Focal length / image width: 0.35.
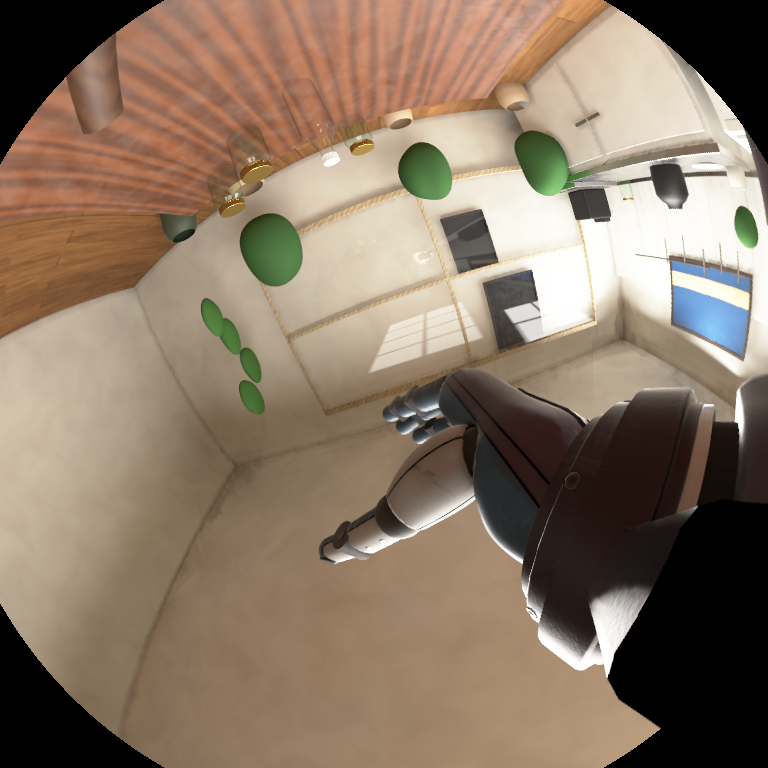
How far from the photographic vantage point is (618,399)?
1.65 m

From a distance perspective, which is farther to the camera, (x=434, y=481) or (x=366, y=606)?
(x=366, y=606)

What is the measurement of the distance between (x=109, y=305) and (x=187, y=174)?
2.81 meters

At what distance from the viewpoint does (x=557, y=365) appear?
244.7cm

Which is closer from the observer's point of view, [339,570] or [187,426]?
[339,570]

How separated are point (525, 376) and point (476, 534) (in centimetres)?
177.9

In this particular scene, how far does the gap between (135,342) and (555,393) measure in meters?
4.37

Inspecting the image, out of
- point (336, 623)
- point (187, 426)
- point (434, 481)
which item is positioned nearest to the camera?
point (434, 481)

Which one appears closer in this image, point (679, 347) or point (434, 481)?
point (434, 481)

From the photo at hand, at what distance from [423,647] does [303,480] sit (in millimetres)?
1882

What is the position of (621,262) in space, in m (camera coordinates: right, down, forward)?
(2.473, -1.265, 1.781)

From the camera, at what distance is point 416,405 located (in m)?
0.14

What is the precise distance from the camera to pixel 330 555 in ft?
0.34

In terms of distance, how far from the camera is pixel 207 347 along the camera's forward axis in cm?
239.5

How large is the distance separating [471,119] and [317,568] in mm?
3786

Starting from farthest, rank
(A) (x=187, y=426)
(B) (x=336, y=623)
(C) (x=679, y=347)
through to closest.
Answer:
(A) (x=187, y=426) → (C) (x=679, y=347) → (B) (x=336, y=623)

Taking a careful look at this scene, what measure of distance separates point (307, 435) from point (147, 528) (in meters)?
2.06

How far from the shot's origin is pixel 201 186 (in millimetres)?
461

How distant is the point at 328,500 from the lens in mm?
2054

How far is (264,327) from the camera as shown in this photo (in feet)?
7.60

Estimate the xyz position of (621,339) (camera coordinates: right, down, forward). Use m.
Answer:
(2.854, -0.535, 2.275)

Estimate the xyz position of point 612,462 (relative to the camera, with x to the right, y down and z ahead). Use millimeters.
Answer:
(35, 12, 29)

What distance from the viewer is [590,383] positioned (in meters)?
1.98
